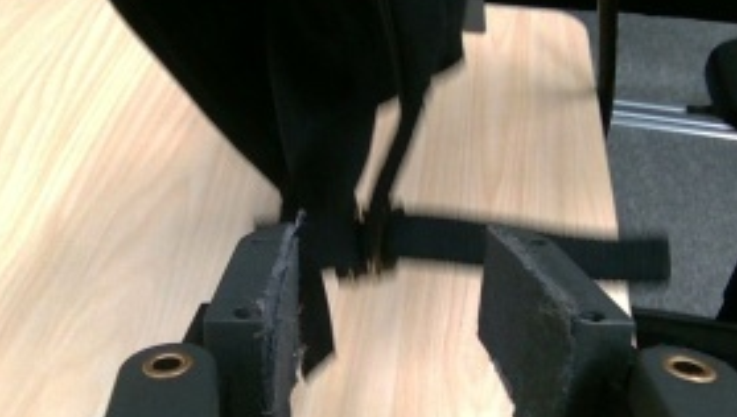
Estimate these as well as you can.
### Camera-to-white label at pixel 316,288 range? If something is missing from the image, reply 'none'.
none

### Is the surface at 519,98 out past 6 in from the camera?
yes

### How far off is the surface at 344,151 from whoever took this picture?
6.7 in

### What depth does the camera see the strap at pixel 450,238 at? If something is missing from the image, reply 'none'.
6.1 in

